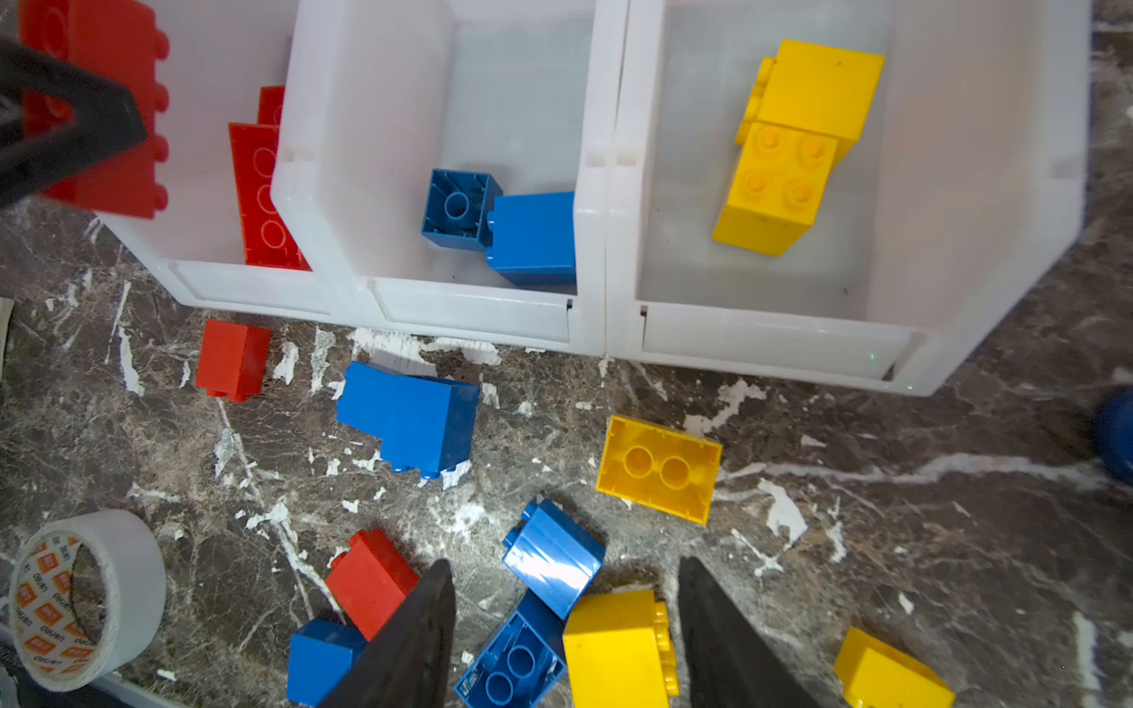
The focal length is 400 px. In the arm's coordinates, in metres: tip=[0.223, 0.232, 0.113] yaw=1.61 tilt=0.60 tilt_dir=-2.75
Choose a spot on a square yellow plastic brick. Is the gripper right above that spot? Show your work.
Square yellow plastic brick: pixel (658, 470)
Going straight down, the gripper lands at: (604, 495)
Gap right in the image ≈ 0.023 m
Gap up in the image ≈ 0.010 m
Image right, in the arm's axes = (cos(yaw), sin(yaw)) = (cos(1.61), sin(1.61)) = (-0.039, 0.999)
Image up, in the arm's axes = (-sin(yaw), cos(yaw)) = (-0.999, -0.039)
Move = gap right × image right + gap up × image up = 0.023 × (-0.039, 0.999) + 0.010 × (-0.999, -0.039) = (-0.011, 0.023) m
New position = tip + move = (0.223, 0.232) + (-0.011, 0.023) = (0.212, 0.255) m
Length of the move = √((-0.011)² + 0.023²) = 0.025 m
Lined up (within 0.02 m)? 0.025 ≥ 0.02, so no
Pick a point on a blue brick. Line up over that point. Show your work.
Blue brick: pixel (517, 669)
Going straight down, the gripper lands at: (604, 495)
Gap right in the image ≈ -0.041 m
Gap up in the image ≈ -0.074 m
Image right, in the arm's axes = (cos(yaw), sin(yaw)) = (cos(1.61), sin(1.61)) = (-0.039, 0.999)
Image up, in the arm's axes = (-sin(yaw), cos(yaw)) = (-0.999, -0.039)
Move = gap right × image right + gap up × image up = -0.041 × (-0.039, 0.999) + (-0.074) × (-0.999, -0.039) = (0.076, -0.038) m
New position = tip + move = (0.223, 0.232) + (0.076, -0.038) = (0.299, 0.194) m
Length of the move = √(0.076² + (-0.038)²) = 0.085 m
Lined up already (within 0.02 m)? 0.085 ≥ 0.02, so no
